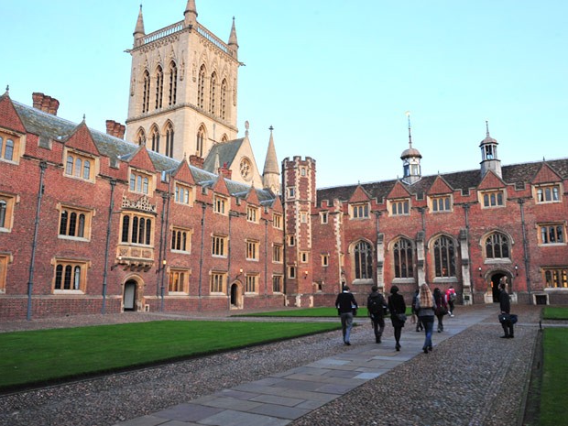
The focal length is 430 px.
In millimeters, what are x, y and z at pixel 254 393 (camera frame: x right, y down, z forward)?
(-514, 3116, 7482)

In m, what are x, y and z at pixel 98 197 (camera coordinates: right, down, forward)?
(-11.15, -0.94, 26.00)

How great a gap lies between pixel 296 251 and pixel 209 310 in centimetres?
1301

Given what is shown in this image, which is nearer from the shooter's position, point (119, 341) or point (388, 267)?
point (119, 341)

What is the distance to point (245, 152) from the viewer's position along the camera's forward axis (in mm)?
62503

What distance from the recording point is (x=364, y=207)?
4423cm

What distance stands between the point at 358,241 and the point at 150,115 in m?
39.5

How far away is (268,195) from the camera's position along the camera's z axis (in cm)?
4749

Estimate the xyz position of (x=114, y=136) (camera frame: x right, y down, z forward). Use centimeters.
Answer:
(-1256, -565, 3215)

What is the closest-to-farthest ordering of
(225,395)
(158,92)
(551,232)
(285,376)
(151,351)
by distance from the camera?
(225,395) < (285,376) < (151,351) < (551,232) < (158,92)

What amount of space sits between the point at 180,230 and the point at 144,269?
14.3ft

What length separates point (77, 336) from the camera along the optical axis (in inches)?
548

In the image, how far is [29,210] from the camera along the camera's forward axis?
2248 cm

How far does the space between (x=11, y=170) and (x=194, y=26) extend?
49.6 metres

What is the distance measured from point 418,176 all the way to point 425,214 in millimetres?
6849

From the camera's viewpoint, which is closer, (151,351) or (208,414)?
(208,414)

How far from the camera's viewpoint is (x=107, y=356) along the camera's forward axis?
10.3m

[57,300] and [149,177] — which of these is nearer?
[57,300]

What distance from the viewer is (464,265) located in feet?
123

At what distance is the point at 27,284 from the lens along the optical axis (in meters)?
22.1

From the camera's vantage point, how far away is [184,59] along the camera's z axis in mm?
62985

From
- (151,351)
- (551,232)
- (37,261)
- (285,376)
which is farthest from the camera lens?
(551,232)

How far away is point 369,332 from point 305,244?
2706cm
